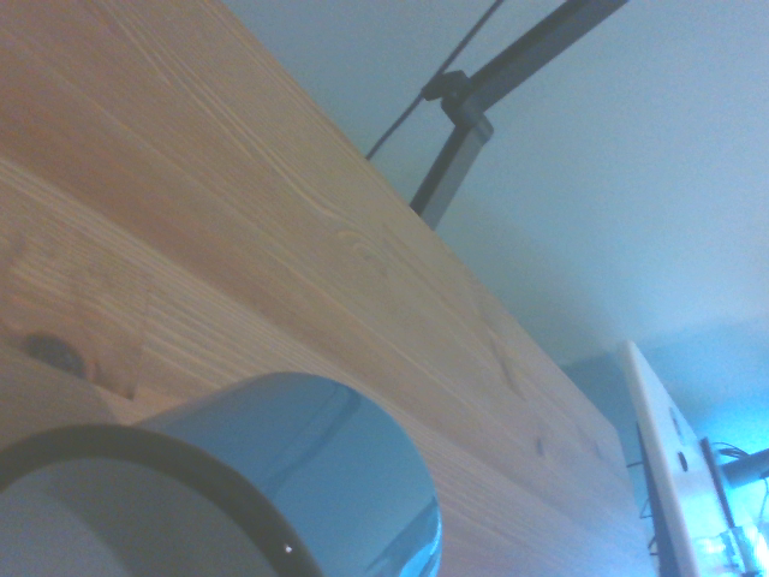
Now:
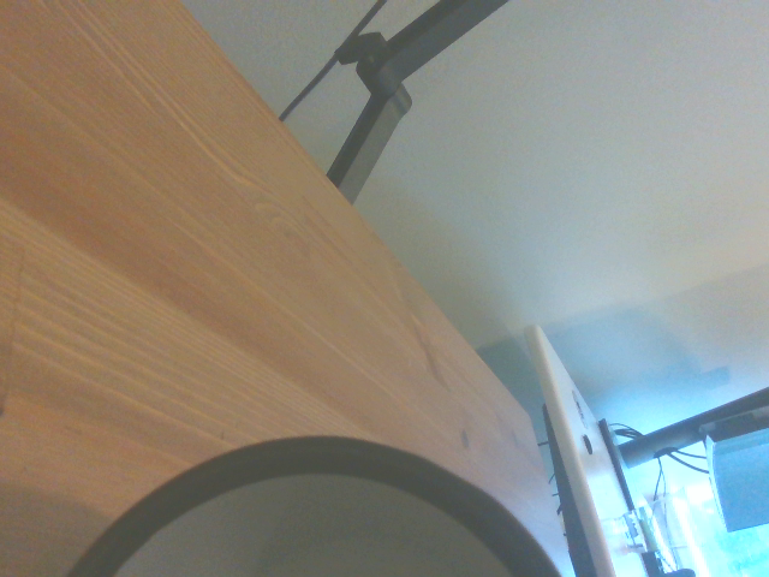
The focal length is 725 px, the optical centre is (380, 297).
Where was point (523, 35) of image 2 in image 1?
[607, 58]
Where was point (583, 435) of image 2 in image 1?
[678, 452]
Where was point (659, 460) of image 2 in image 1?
[765, 481]
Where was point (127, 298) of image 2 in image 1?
[228, 313]
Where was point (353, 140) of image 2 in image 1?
[436, 166]
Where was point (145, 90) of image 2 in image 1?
[247, 141]
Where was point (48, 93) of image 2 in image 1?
[170, 151]
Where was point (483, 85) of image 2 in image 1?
[569, 107]
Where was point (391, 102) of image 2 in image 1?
[473, 132]
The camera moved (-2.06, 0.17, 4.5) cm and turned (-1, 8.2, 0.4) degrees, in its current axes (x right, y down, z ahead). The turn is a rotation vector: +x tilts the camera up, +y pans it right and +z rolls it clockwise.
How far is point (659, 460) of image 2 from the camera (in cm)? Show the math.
In image 1: (765, 481)
Lens distortion: small
Without the rotation = (765, 481) rotated by (1, -8.2, -0.4) degrees = (640, 455)
Parallax in x = 640 - 659 = -19 px
Pixels from centre = 640 - 380 = 260 px
Depth = (focal length · move right - pixels from centre · move ahead) / parallax = (725 · (-2.06) - 260 · 4.5) / (-19) = (-1493.5 - 1170) / (-19) = -2663.5 / (-19) = 140.2 cm
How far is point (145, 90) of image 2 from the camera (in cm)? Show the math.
In image 1: (247, 141)
Lens distortion: small
Without the rotation = (247, 141) rotated by (1, -8.2, -0.4) degrees = (134, 123)
Parallax in y = 123 - 90 = 33 px
Pixels from centre = 123 - 297 = -174 px
Depth = (focal length · move down - pixels from centre · move ahead) / parallax = (725 · 0.17 - (-174) · 4.5) / 33 = (123.25 - (-783)) / 33 = 906.25 / 33 = 27.5 cm
